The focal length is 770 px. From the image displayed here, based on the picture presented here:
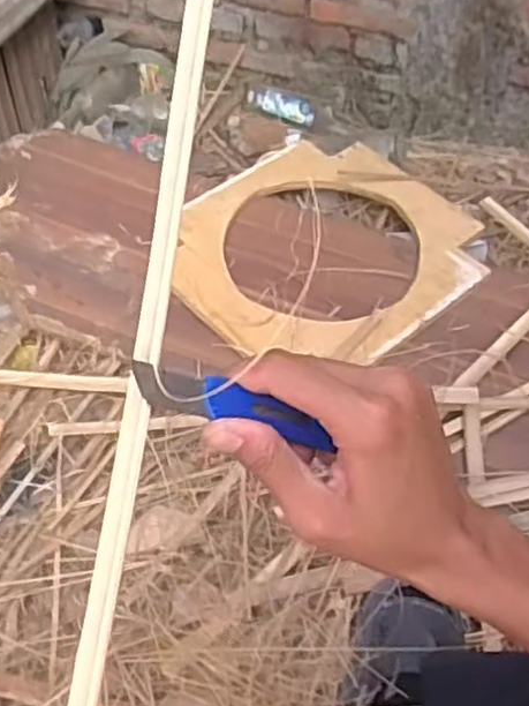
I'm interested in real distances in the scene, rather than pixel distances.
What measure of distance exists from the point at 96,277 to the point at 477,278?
621 millimetres

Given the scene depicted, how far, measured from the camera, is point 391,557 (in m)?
0.34

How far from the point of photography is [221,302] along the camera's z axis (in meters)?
1.20

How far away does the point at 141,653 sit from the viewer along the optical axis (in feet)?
2.86

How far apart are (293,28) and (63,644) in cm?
118.8

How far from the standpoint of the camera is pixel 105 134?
5.075ft

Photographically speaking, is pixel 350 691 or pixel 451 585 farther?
pixel 350 691

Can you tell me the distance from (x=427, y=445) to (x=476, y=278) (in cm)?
96.2

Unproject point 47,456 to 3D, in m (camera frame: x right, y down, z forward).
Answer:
(-0.302, 0.145, 1.056)

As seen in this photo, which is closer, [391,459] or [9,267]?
[391,459]

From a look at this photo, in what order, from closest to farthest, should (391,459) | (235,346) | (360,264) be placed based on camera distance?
(391,459) < (235,346) < (360,264)

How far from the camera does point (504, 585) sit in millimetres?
352

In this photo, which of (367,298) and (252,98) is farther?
(252,98)

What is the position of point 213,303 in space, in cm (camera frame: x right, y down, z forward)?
(-7.9, -7.5, 120.1)

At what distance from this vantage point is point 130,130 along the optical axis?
153.4cm

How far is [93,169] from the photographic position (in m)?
1.43

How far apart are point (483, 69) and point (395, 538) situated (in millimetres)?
1328

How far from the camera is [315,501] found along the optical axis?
13.18 inches

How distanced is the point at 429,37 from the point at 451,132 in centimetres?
18.8

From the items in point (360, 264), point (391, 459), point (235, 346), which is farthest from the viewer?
point (360, 264)

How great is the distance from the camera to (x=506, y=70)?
4.789ft

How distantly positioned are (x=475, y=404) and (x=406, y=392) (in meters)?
0.75

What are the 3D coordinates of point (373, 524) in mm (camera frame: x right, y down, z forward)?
(48, 76, 336)
